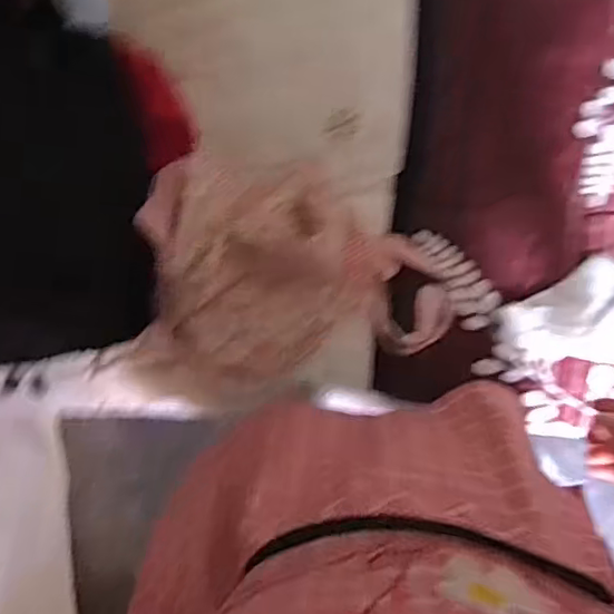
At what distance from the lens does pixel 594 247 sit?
0.722 m

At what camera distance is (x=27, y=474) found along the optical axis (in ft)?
3.812

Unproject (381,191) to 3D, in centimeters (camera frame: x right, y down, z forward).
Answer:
(7.9, -12.8, 70.3)

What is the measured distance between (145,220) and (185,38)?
196 mm

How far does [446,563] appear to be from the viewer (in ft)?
1.064

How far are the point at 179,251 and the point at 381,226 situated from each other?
0.714 ft

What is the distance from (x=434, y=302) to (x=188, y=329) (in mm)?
269

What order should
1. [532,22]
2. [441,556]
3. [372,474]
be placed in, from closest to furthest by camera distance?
1. [441,556]
2. [372,474]
3. [532,22]

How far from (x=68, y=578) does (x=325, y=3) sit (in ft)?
3.701

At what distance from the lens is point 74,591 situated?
1.284 m

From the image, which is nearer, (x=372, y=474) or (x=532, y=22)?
(x=372, y=474)

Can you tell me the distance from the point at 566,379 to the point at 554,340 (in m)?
0.052

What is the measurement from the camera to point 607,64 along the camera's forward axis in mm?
644

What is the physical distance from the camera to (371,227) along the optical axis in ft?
2.338

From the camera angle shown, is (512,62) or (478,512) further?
(512,62)

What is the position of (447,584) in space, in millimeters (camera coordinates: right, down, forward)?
(61, 120, 304)

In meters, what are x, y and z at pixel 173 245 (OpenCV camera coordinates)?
(-0.138, -0.066, 0.671)

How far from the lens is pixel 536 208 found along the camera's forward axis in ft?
2.298

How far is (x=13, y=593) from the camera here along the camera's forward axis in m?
1.148

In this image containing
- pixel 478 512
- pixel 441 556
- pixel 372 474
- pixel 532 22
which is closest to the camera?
pixel 441 556

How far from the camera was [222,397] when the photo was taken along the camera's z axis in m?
0.814

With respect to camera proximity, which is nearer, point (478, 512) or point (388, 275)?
point (478, 512)

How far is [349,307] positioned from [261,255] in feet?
0.396
